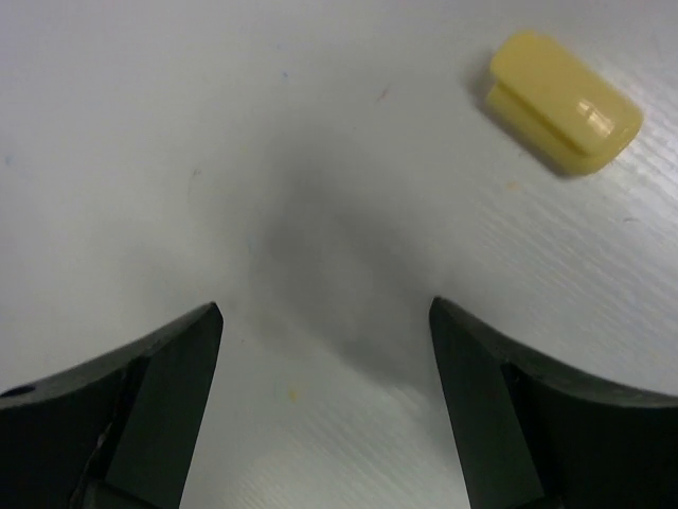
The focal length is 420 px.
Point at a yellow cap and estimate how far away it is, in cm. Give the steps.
Location: (568, 111)
Endpoints: (495, 54), (619, 152)
Span in the image = sqrt((619 - 495)^2 + (152 - 54)^2) = 158 px
True span ≈ 4.4 cm
Depth = focal length * true span / span in the image = 420 * 4.4 / 158 = 11.7 cm
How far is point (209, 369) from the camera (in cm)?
13.6
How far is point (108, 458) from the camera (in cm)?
7.8
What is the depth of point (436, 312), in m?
0.145
